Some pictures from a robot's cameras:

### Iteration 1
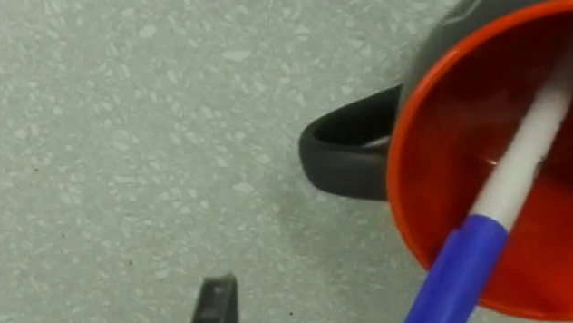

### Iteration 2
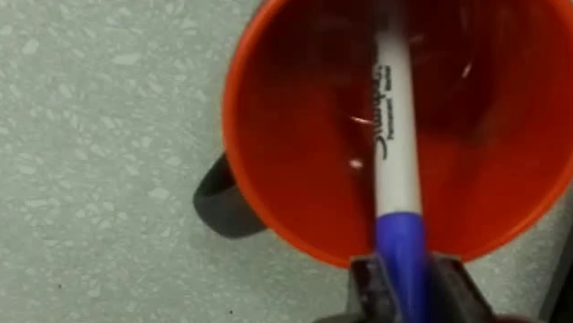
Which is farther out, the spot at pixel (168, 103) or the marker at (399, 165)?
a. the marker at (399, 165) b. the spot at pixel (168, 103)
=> b
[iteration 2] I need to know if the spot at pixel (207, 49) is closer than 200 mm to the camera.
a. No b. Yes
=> a
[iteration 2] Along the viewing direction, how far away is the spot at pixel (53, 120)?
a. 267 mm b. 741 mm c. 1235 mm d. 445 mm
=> a
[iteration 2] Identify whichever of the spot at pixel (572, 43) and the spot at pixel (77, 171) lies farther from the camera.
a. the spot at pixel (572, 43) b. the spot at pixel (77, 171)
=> b
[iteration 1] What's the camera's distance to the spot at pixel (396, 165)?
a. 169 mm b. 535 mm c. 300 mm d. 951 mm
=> a
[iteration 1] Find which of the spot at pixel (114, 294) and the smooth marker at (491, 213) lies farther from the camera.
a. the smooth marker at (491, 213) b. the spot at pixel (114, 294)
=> b
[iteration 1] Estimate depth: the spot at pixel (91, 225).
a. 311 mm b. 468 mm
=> a
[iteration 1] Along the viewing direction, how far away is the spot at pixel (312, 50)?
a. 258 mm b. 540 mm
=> a
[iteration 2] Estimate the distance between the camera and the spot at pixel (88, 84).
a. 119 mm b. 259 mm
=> b
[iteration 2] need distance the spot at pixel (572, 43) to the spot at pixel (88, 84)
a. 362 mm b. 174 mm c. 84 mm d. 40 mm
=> b
